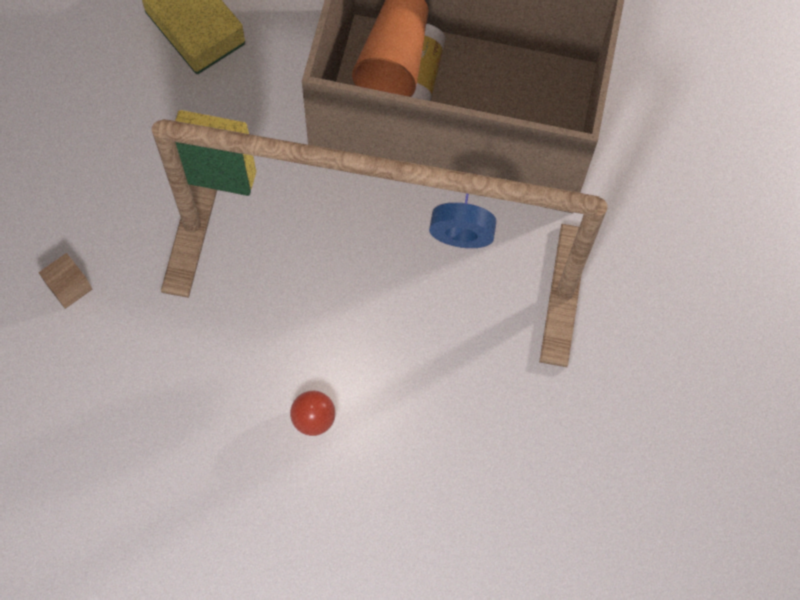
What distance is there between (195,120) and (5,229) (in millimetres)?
320

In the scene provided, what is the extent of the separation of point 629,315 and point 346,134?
0.359 metres

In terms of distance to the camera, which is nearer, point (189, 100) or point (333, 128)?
point (333, 128)

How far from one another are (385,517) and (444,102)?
47.9 cm

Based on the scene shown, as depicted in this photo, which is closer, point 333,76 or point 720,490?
point 720,490

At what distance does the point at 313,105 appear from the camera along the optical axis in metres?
1.343

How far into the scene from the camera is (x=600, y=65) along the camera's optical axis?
1.407 m

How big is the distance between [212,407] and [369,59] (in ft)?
1.308

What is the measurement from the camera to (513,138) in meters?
1.315

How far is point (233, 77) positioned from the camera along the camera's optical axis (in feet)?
4.907

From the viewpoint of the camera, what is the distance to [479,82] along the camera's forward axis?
58.89 inches

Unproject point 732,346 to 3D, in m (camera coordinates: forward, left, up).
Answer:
(1.390, -0.354, -0.050)

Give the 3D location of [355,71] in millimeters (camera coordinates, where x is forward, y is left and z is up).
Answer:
(1389, 47, 243)

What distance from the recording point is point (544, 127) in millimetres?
1288

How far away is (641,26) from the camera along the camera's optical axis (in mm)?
1530

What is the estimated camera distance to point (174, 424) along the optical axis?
53.11 inches

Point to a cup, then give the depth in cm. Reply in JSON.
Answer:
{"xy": [393, 45], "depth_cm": 137.4}

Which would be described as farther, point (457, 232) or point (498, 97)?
point (498, 97)
